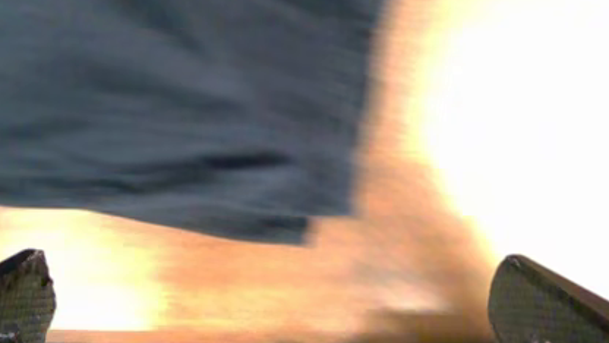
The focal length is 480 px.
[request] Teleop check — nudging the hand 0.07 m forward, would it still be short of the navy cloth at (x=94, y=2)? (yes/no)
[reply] Yes.
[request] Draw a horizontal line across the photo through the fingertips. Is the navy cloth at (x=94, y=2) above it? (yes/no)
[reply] Yes.
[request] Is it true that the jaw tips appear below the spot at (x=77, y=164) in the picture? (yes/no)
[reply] Yes.
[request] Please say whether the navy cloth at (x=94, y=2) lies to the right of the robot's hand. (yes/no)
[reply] No.
